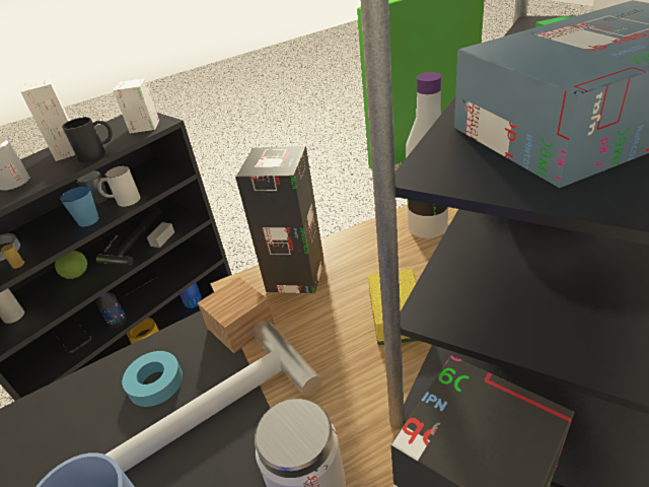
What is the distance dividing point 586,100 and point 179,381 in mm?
494

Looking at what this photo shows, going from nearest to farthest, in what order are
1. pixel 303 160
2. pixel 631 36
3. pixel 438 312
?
pixel 631 36, pixel 438 312, pixel 303 160

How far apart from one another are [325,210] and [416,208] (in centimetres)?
182.3

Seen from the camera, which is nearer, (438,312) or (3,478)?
(438,312)

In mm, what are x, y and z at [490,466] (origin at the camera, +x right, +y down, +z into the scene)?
(81, 109, 240)

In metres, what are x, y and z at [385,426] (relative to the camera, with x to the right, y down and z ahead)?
(0.062, 0.186, 0.498)

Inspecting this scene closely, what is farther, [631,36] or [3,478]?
[3,478]

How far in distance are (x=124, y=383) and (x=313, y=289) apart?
0.836 feet

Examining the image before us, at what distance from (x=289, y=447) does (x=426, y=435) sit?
0.547ft

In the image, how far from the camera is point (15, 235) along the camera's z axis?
135.6 centimetres

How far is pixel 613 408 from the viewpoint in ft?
1.560

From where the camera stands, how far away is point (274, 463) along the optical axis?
0.380 meters

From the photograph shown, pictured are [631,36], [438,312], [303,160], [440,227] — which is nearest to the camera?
[631,36]

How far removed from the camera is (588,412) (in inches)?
18.71

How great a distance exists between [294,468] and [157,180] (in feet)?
4.239

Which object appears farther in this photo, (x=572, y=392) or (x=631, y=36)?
(x=572, y=392)

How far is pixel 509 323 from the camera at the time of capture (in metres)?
0.398

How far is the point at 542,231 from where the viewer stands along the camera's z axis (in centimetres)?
48.3

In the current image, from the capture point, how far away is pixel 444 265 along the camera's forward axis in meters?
0.462

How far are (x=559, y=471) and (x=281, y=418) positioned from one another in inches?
9.91

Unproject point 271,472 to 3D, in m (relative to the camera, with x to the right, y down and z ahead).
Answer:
(-0.042, 0.181, 0.387)

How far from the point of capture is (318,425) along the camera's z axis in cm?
40.1

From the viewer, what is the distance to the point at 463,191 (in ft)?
1.018
